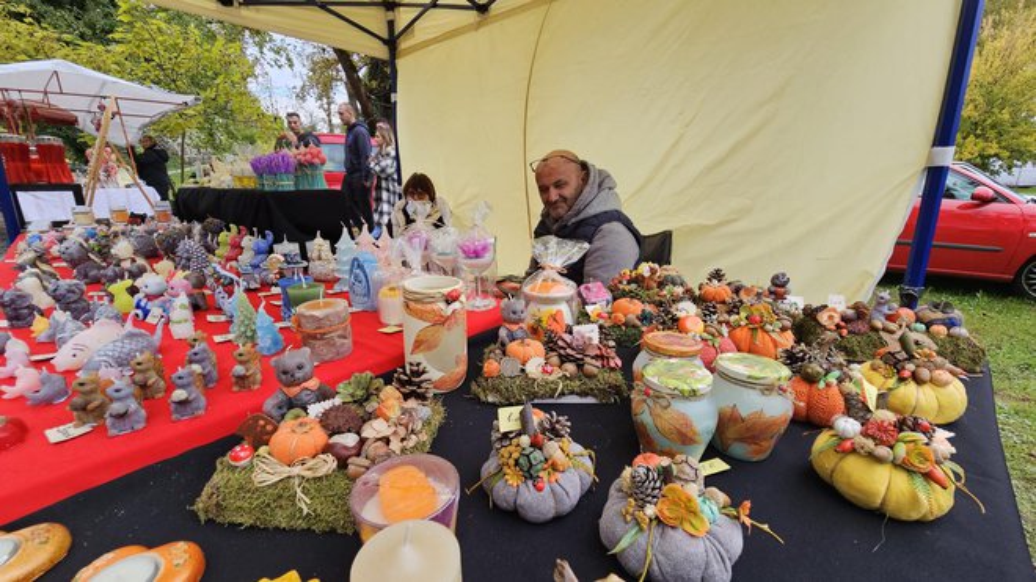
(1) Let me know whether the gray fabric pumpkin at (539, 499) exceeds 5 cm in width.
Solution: yep
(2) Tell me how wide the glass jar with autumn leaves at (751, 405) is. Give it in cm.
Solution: approximately 12.6 cm
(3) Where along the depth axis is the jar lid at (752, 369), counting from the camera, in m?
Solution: approximately 0.640 m
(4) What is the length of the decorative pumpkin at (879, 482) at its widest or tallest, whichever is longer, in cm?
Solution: approximately 16.0 cm
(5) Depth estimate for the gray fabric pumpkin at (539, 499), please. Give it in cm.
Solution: approximately 55.5 cm
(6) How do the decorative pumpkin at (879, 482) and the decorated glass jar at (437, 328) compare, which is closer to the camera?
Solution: the decorative pumpkin
